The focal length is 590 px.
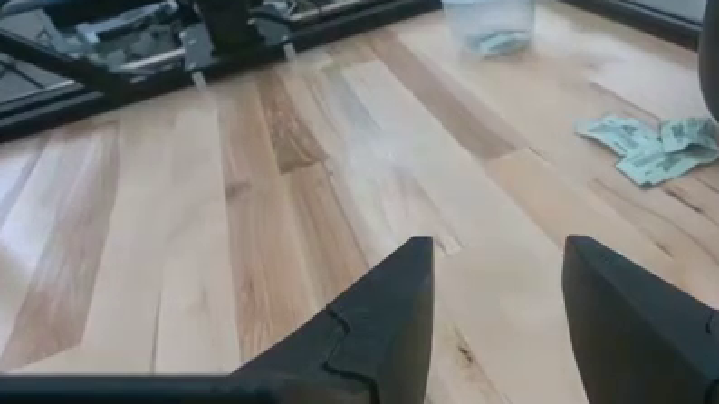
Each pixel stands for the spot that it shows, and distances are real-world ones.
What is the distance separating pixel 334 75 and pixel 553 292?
1.325 feet

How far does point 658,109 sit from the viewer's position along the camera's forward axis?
40.0 centimetres

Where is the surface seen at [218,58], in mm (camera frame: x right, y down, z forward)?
(-161, -167, 699)

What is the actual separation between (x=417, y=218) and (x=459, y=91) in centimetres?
18.5

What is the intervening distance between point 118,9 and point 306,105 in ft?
2.427

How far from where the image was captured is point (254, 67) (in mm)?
711

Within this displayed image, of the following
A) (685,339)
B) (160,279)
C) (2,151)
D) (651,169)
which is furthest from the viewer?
(2,151)

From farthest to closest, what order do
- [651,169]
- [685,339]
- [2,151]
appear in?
[2,151] > [651,169] > [685,339]

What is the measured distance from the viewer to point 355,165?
0.451 m

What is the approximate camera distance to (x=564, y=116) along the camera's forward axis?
1.405 ft

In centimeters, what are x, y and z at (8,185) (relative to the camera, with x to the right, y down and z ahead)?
(-32.5, -1.7, 59.8)

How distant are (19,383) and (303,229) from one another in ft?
1.185

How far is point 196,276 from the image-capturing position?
390 millimetres

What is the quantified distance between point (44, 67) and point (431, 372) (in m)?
0.600

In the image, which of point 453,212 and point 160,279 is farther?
point 160,279

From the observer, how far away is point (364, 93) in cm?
56.4

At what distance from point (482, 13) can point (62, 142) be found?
458 mm

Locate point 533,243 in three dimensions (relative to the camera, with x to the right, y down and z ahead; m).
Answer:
(0.098, 0.024, 0.323)

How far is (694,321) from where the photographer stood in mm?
68

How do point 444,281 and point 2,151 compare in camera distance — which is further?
point 2,151

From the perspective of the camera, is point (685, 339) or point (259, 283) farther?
point (259, 283)

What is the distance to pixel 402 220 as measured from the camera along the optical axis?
14.89 inches

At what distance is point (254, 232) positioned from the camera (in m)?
0.413
